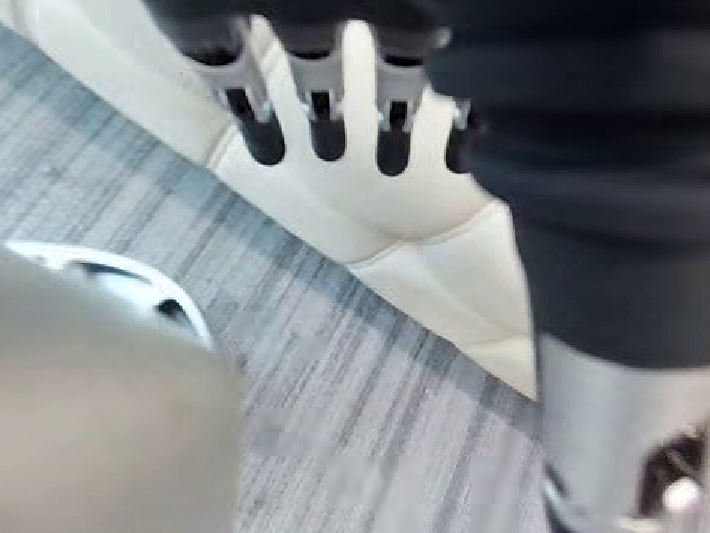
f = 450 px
Find the distance between pixel (179, 42) and the camera. Round it. The photo places pixel (179, 42) at a depth of 4 inches.
Find out if pixel (120, 454) is farther than 4 inches from the camera
(yes/no) yes
Compute the norm of the vector from pixel (120, 454) to pixel (404, 131). Round it. The distance of pixel (120, 454) from pixel (404, 131) is about 6 inches.
Between pixel (233, 141) and pixel (614, 358), what's the distance? Round it. Going straight from pixel (233, 141) to pixel (614, 358) covers 17 inches.
does pixel (622, 60) sit further than 0.87 inches away from the lens
(yes/no) yes
Depth-wise, which is further back, pixel (404, 131) or pixel (536, 289)? Checking pixel (404, 131) against pixel (536, 289), the farther from the camera turns out to be pixel (404, 131).
